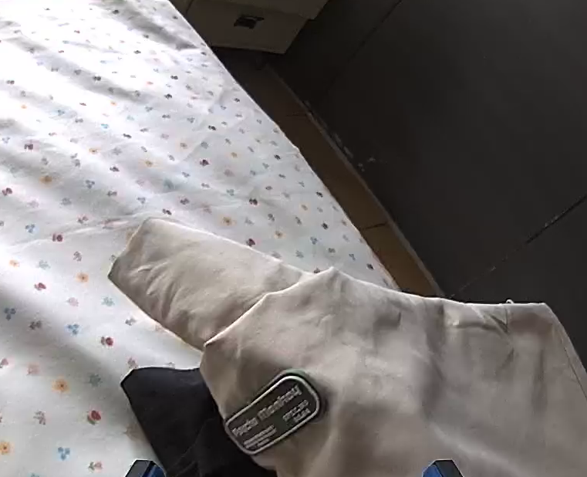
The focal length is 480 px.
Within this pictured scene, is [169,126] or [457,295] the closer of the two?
[169,126]

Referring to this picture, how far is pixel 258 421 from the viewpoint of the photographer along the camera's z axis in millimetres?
155

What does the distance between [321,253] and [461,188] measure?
895 millimetres

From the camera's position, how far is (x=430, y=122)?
1.200 metres

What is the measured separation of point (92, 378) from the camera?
0.231 m

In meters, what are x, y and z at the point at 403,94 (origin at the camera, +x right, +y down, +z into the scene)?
(0.295, -0.403, 1.231)

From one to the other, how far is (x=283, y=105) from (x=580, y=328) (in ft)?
3.434

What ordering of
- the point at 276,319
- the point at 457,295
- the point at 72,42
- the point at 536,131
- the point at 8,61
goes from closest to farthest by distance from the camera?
the point at 276,319 → the point at 8,61 → the point at 72,42 → the point at 536,131 → the point at 457,295

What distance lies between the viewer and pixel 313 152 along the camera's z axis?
52.96 inches

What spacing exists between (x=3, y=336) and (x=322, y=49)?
133.7 cm

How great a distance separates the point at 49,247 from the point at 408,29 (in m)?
1.169

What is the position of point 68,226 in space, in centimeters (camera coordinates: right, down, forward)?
(-14.6, -1.3, 28.4)

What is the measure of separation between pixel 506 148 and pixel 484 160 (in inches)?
2.74

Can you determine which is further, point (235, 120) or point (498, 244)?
point (498, 244)

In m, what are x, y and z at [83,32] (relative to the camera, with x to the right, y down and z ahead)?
(-0.205, -0.219, 0.413)

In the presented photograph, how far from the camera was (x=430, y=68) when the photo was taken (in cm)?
116.1

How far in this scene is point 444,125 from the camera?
1.172 meters

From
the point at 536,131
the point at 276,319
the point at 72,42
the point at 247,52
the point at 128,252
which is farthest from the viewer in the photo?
the point at 247,52

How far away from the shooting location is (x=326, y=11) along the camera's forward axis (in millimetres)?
1325

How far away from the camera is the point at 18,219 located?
269 mm

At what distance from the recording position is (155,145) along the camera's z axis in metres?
0.367

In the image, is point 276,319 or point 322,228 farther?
point 322,228

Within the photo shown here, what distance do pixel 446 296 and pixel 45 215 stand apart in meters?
1.139
